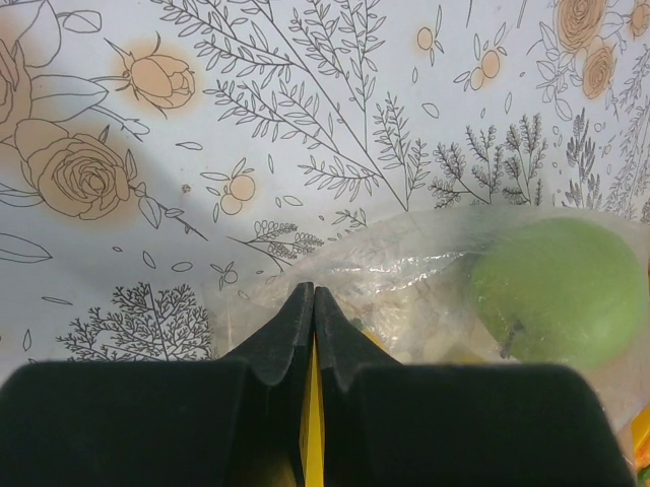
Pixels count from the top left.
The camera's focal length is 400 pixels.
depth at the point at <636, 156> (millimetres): 275
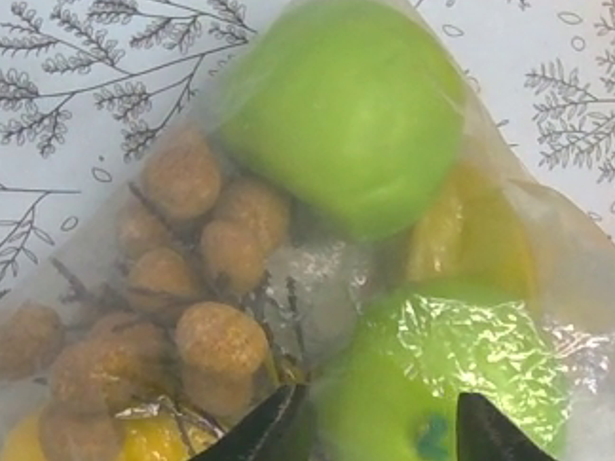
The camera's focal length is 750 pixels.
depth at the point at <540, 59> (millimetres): 318
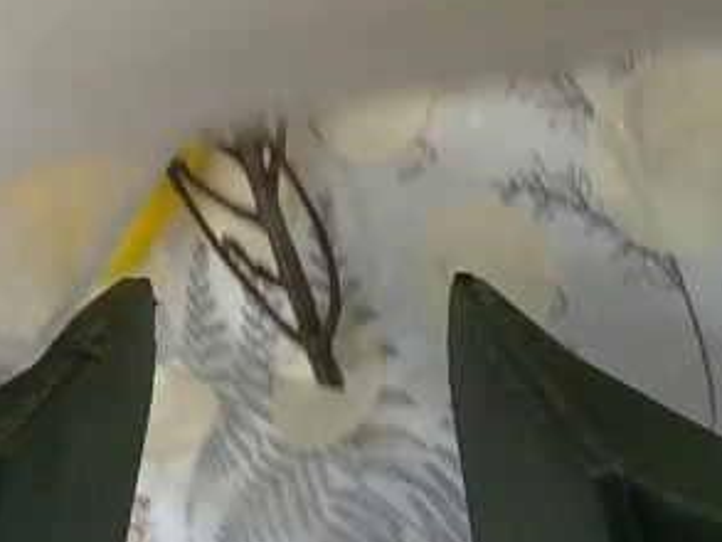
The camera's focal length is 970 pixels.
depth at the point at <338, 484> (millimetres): 197
